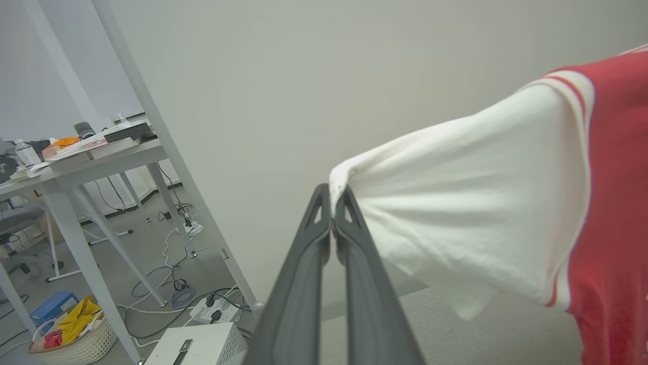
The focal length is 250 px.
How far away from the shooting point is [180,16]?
0.45 m

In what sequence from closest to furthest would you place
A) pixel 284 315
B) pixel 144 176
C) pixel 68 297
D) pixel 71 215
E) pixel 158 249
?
pixel 284 315
pixel 71 215
pixel 68 297
pixel 158 249
pixel 144 176

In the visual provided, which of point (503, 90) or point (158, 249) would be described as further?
point (158, 249)

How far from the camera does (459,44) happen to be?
0.49m

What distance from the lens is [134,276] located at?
4.825 ft

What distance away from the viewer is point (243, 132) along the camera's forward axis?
53.1 cm

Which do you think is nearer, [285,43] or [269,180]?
[285,43]

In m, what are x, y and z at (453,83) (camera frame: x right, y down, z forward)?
(0.277, -0.192, 0.520)

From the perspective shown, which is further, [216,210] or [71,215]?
[71,215]

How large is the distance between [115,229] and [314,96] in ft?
8.60

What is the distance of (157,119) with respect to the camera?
516 millimetres

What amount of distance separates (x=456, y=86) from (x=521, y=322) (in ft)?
1.48

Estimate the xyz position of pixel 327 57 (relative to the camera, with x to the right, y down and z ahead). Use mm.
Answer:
(8, -232, 487)

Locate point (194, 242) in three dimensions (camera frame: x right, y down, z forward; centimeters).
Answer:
(-87.6, 46.7, 166.9)

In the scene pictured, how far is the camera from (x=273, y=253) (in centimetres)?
65.5

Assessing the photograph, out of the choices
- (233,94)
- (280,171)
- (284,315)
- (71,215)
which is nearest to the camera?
(284,315)

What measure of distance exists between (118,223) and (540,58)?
122.61 inches

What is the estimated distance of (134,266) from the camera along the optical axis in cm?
109.2

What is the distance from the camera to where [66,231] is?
720mm

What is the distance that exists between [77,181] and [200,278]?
2.713ft

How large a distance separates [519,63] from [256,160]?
60.6 cm

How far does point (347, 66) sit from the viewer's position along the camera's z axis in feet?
1.63

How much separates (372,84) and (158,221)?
234.7cm
